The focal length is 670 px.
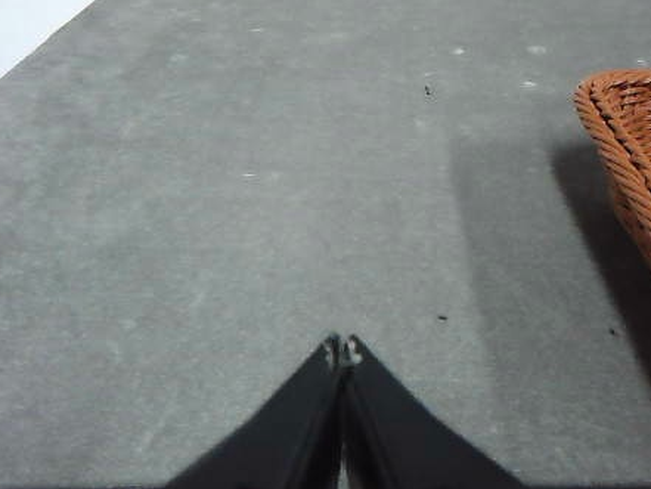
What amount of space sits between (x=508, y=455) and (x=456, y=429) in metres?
0.020

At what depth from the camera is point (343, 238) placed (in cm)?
35.2

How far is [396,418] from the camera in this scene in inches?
3.76

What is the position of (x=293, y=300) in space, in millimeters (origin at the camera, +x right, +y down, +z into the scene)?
(-15, 26, 315)

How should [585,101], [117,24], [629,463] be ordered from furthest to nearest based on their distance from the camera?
[117,24] > [585,101] > [629,463]

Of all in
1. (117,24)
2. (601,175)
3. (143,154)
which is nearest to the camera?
(601,175)

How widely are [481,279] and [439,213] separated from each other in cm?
5.9

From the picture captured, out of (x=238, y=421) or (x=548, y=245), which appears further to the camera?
(x=548, y=245)

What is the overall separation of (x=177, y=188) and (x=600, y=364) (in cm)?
24.9

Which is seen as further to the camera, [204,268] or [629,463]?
[204,268]

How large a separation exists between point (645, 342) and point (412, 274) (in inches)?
4.17

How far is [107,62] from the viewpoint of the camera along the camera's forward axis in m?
0.563

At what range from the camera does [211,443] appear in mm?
254

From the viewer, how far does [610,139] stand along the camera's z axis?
0.991ft

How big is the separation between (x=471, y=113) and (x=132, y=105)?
24.5cm

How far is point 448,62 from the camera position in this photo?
0.534 m

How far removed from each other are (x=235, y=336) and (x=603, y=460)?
15.4 centimetres

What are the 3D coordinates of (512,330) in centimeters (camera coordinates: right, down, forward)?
(8.2, 3.8, 29.3)

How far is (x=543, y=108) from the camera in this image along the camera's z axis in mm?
464

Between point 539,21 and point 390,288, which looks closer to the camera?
point 390,288

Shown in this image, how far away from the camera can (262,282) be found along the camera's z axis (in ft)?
1.069

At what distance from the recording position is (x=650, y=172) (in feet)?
0.903

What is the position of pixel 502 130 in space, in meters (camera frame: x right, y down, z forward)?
(0.118, -0.076, 0.441)
